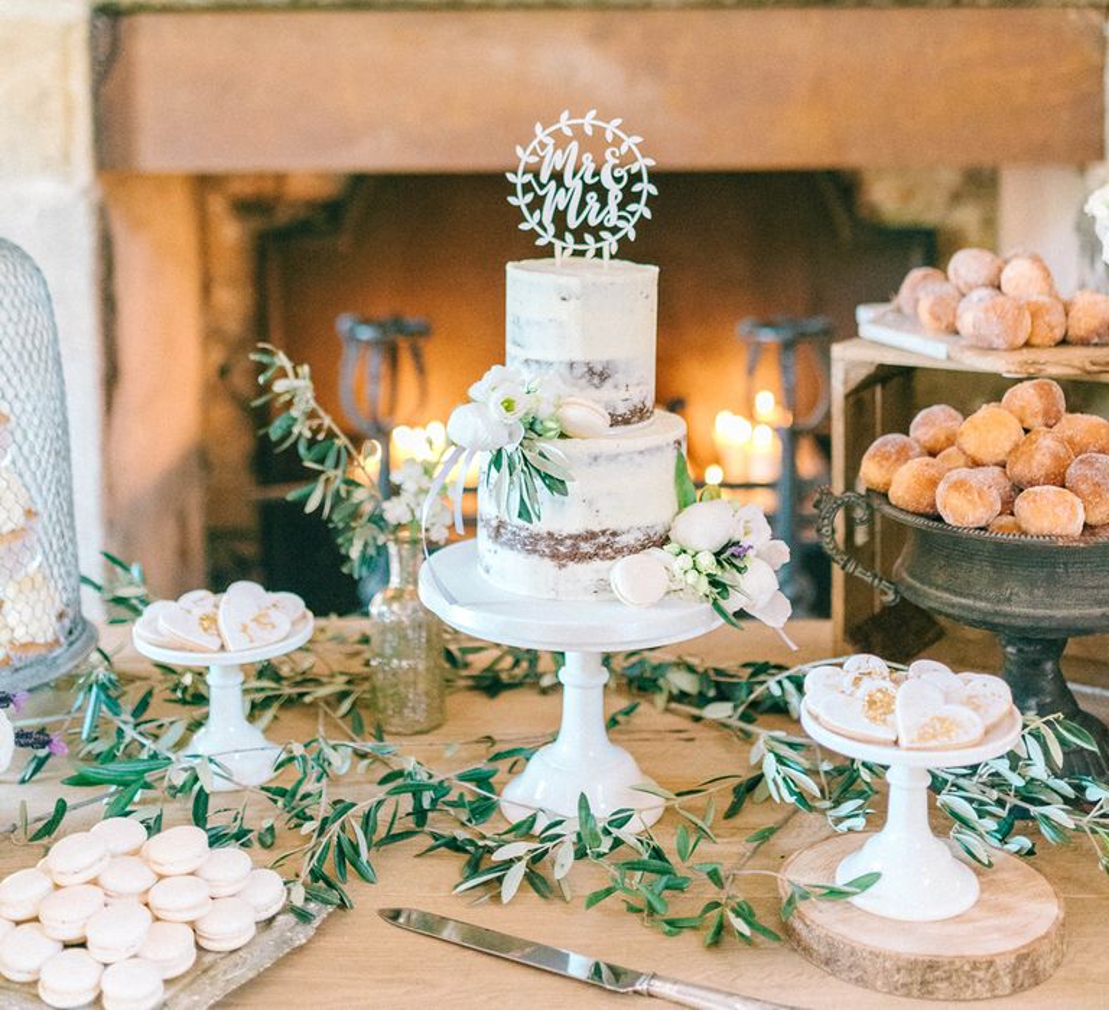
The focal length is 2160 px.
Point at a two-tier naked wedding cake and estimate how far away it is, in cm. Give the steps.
Location: (602, 466)
Opposite edges: (571, 599), (597, 261)
Apparent size = sqrt((597 - 571)^2 + (599 - 261)^2) = 339 px
Actual size ≈ 24.7 cm
Distance = focal length * actual size / apparent size = 2160 * 24.7 / 339 = 157.4 cm
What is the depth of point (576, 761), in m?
1.616
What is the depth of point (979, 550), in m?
1.617
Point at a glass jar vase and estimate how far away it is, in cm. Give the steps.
Location: (406, 647)
Opposite edges: (399, 533), (412, 732)
Apparent size = sqrt((412 - 399)^2 + (732 - 533)^2) = 199 px
Actual size ≈ 16.2 cm
Distance = focal length * actual size / apparent size = 2160 * 16.2 / 199 = 175.8 cm
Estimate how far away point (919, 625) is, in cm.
192.9
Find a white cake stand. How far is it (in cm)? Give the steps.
Location: (576, 675)
Opposite edges: (470, 540), (646, 826)
Apparent size = sqrt((646 - 470)^2 + (826 - 540)^2) = 336 px
Actual size ≈ 24.8 cm
Distance = focal length * actual size / apparent size = 2160 * 24.8 / 336 = 159.4 cm
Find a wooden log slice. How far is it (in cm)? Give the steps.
Location: (932, 947)
Opposite edges: (787, 921), (1062, 944)
Apparent size = sqrt((1062 - 787)^2 + (944 - 921)^2) = 276 px
Actual size ≈ 17.8 cm
Distance = focal length * actual size / apparent size = 2160 * 17.8 / 276 = 139.3 cm
